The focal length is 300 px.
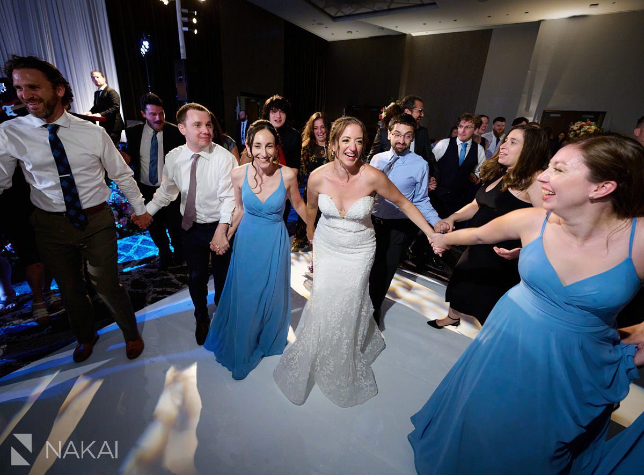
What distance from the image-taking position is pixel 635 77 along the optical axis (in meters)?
7.99

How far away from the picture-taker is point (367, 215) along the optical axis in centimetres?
209

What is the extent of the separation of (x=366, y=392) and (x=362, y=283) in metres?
0.80

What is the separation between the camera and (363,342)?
2.41m

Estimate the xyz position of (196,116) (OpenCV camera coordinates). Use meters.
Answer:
(-0.95, -0.91, 2.28)

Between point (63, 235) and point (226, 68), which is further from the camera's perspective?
point (226, 68)

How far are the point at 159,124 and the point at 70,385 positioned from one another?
9.25ft

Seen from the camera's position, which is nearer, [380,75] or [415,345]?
[415,345]

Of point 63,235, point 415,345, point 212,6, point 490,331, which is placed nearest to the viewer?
point 490,331

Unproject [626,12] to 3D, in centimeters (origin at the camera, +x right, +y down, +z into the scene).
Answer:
(778, -575, 776)

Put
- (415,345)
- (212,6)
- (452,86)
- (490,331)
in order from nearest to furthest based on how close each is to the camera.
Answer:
(490,331)
(415,345)
(212,6)
(452,86)

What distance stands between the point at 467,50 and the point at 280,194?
11619 mm

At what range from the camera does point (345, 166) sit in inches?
83.1

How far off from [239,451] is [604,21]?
12.3 meters

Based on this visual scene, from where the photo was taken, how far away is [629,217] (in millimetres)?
1157

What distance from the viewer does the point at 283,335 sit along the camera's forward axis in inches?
101

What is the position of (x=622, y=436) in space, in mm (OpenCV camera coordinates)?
(1168, 772, 1182)

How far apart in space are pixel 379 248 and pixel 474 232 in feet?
3.74

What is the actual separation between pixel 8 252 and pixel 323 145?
14.6 feet

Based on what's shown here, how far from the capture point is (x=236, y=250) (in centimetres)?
227

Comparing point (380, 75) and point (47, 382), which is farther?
point (380, 75)

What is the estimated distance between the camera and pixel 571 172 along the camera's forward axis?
117 centimetres

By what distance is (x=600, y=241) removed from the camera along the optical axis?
3.89 feet
